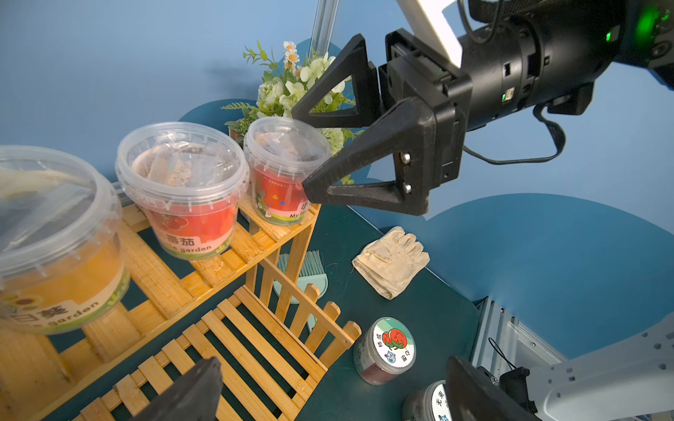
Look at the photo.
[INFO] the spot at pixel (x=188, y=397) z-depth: 2.8 inches
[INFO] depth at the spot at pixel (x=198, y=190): 5.1 inches
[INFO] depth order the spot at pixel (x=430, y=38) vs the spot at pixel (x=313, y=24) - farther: The spot at pixel (x=313, y=24)
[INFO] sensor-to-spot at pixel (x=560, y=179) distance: 18.3 inches
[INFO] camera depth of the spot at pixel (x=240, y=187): 5.8 inches
